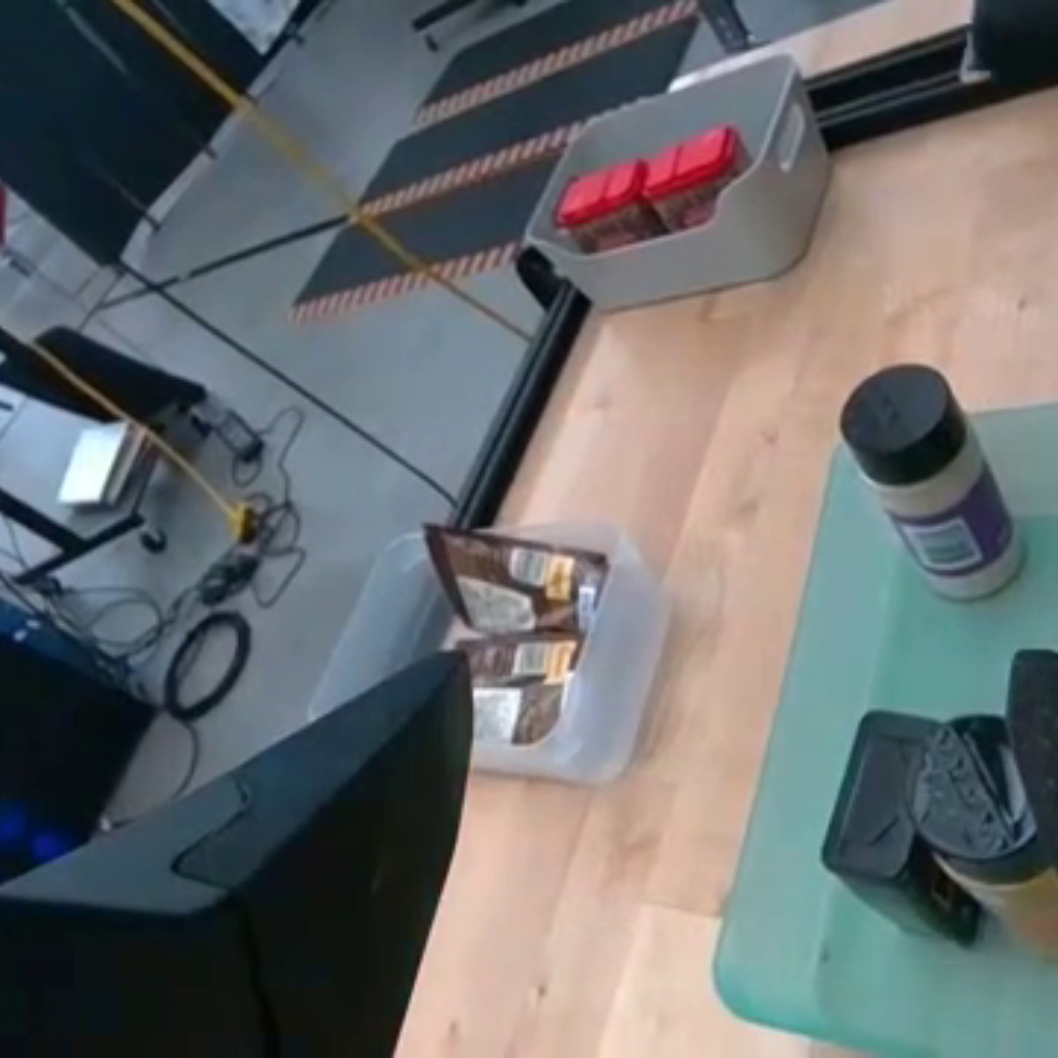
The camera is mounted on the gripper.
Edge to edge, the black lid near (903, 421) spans 42 millimeters.
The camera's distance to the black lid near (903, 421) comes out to 359 millimeters.
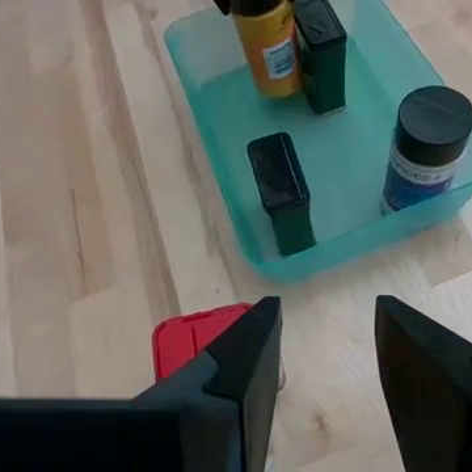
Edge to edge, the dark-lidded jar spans 40 millimeters.
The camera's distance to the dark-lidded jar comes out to 247 millimeters.
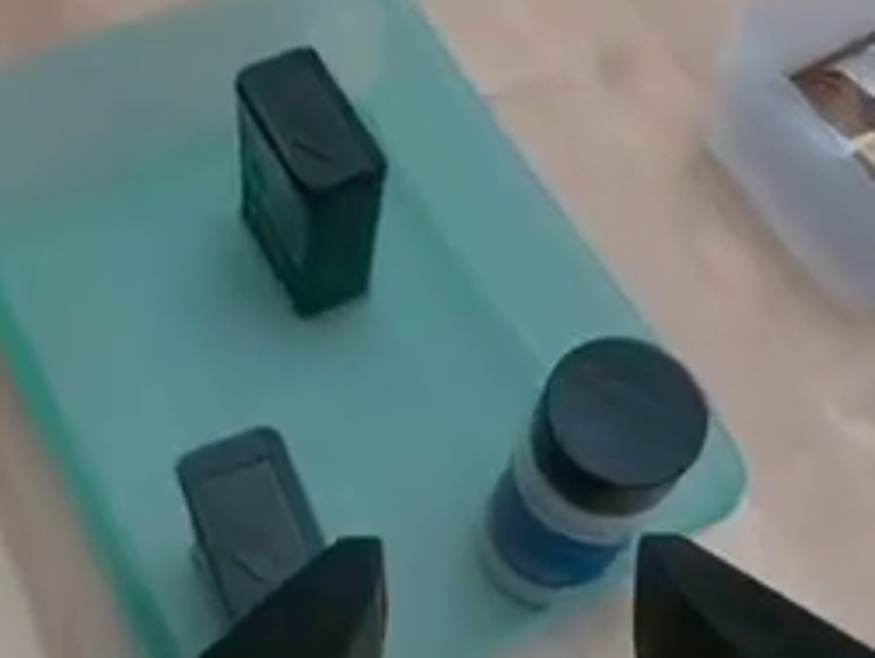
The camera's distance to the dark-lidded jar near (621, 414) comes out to 299 millimeters.
